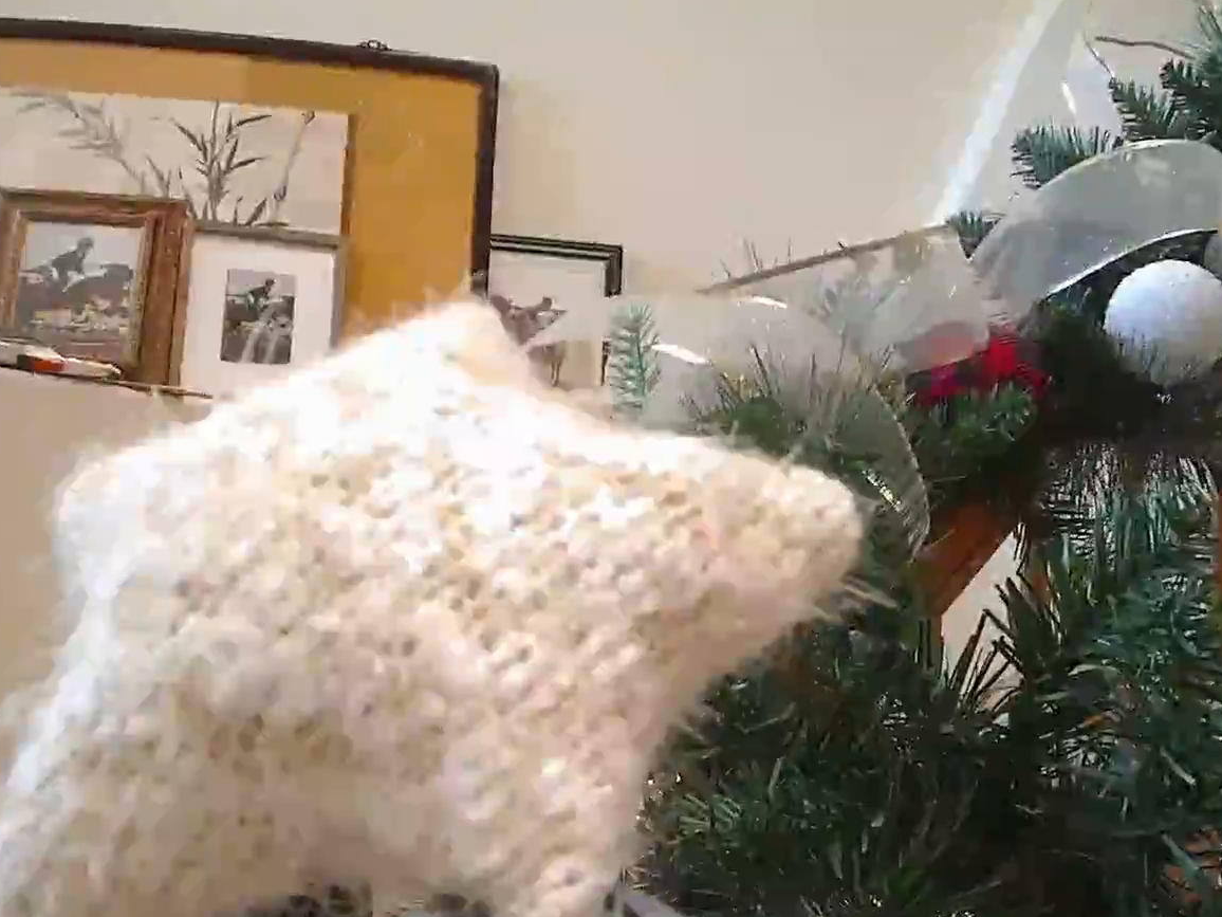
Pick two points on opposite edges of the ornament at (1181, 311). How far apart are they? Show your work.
Real size ≈ 6.4 cm
Edges: (1125, 353), (1220, 283)
Size in the image = √((1220 − 1125)² + (353 − 283)²) = 118 px
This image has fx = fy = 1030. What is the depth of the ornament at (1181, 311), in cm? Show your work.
Depth = focal length × real size / size in the image = 1030 × 6.4 / 118 = 55.9 cm
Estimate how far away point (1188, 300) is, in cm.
52.6
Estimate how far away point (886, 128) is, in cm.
200.9
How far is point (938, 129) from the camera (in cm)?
202.8
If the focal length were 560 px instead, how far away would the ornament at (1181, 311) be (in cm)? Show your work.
Depth = focal length × real size / size in the image = 560 × 6.4 / 118 = 30.4 cm
